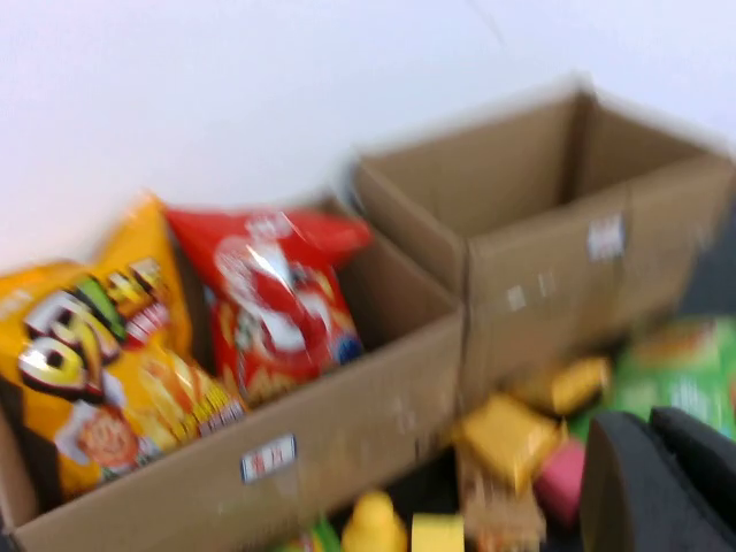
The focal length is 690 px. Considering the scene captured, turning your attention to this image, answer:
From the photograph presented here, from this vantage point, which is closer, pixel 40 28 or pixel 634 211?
pixel 40 28

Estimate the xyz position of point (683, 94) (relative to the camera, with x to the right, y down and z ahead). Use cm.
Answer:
(38.1, -22.7, 83.4)

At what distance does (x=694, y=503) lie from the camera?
3.24 inches

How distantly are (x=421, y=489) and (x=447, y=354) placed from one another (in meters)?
0.13

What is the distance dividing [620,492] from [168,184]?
51.6 cm

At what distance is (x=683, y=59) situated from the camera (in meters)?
0.80

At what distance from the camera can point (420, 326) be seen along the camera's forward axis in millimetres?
555

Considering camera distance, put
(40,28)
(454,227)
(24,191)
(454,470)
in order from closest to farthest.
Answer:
(40,28), (24,191), (454,470), (454,227)

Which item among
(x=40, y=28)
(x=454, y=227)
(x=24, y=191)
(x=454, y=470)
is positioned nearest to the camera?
(x=40, y=28)

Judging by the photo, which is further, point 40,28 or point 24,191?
point 24,191

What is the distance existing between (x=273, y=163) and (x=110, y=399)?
9.30 inches

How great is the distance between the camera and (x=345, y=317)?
579mm

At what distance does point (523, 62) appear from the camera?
26.57 inches

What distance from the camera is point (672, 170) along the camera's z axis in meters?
0.64

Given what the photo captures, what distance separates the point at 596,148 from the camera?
28.66 inches

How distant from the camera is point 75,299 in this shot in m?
0.49

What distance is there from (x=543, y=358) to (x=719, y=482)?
55.4 centimetres

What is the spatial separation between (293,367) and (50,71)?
27.0cm

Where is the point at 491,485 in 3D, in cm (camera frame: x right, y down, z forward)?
(9.8, 15.3, 53.2)

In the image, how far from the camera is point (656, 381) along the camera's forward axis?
0.54m

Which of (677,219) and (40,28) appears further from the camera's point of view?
(677,219)

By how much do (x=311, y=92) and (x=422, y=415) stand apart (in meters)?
0.28

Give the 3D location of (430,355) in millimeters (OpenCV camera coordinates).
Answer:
(47, 50, 485)
